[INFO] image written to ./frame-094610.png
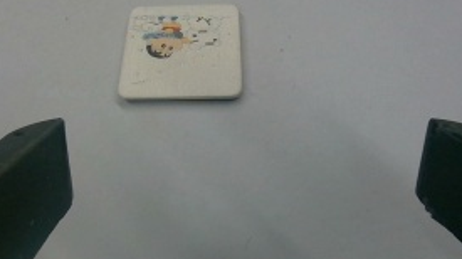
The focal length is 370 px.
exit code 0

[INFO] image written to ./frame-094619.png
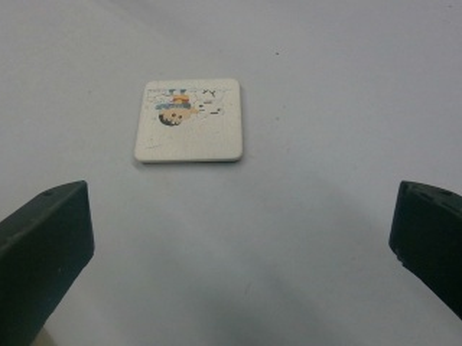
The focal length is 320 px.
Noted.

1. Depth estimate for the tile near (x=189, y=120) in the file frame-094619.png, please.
17.6 centimetres
